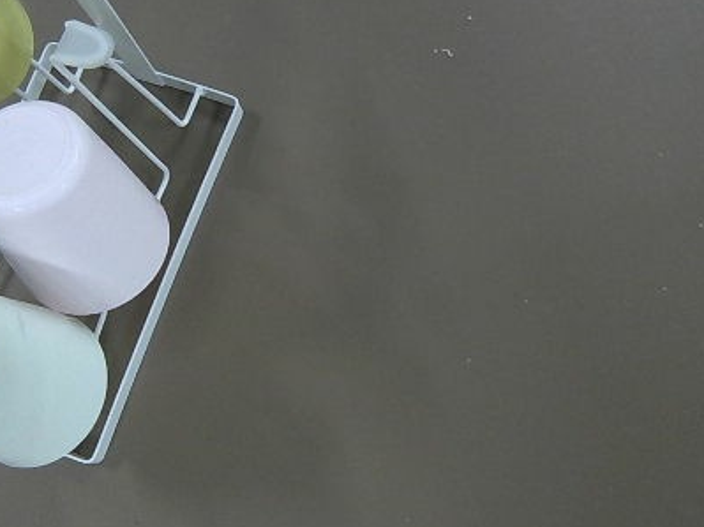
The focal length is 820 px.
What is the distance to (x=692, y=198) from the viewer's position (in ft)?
1.537

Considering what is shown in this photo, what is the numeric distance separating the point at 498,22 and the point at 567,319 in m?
0.186

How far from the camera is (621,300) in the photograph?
0.457 metres

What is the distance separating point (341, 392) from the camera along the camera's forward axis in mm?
455

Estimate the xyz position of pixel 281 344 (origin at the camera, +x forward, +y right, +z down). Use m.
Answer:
(0.464, -0.040, 0.046)

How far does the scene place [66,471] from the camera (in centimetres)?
45.5

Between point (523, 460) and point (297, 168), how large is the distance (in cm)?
21.0

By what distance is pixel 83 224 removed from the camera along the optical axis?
0.341m

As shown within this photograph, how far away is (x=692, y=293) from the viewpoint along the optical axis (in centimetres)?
45.5

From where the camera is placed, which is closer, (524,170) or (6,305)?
(6,305)

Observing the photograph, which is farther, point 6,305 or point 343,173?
point 343,173

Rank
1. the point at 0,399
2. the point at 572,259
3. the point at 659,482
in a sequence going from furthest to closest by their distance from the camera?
the point at 572,259 → the point at 659,482 → the point at 0,399

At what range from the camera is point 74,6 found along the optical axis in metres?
0.531

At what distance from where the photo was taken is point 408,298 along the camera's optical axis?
46.5 centimetres

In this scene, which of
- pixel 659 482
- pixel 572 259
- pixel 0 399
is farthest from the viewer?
pixel 572 259

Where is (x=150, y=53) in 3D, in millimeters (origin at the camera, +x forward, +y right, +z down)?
(516, -127, -133)

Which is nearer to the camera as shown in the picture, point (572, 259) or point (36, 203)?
point (36, 203)

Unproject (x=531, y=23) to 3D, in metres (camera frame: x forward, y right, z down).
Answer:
(0.502, 0.108, -0.144)

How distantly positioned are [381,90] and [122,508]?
0.935ft

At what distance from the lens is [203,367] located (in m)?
0.464

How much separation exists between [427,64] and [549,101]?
0.075 meters

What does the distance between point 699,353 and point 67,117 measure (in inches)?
13.42

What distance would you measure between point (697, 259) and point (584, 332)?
0.074 meters
